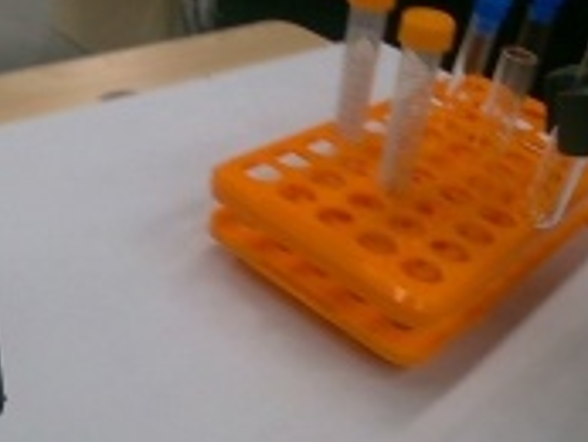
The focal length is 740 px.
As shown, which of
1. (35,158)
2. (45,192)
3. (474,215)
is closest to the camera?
(474,215)

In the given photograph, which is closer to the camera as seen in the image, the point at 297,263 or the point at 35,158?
the point at 297,263

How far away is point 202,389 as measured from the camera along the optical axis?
0.288 m

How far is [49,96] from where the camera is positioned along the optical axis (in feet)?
1.690

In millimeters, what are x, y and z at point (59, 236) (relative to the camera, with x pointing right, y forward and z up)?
(-113, 353, -8)

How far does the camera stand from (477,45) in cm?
38.4

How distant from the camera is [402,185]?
0.342 m

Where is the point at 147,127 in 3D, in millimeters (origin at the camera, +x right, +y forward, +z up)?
(-91, 458, 57)

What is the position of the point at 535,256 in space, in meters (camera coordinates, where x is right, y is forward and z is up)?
(0.118, 0.365, -0.018)

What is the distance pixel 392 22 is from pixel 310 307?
116.5 centimetres

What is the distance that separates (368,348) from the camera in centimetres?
30.6

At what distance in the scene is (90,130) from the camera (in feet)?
1.452

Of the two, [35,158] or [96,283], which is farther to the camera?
[35,158]

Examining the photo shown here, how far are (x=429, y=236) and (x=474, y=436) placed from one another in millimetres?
85

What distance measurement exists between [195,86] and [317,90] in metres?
0.092

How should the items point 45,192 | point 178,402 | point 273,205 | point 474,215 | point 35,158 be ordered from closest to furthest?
point 178,402, point 273,205, point 474,215, point 45,192, point 35,158

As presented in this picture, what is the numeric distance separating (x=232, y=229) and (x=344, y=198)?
0.055 metres

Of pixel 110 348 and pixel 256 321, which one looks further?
pixel 256 321

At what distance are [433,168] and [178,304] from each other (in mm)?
144

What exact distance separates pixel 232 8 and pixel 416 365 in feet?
4.395

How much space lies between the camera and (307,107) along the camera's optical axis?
1.718ft

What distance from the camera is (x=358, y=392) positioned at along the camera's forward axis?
0.993 ft

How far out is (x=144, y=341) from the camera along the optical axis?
0.305 m
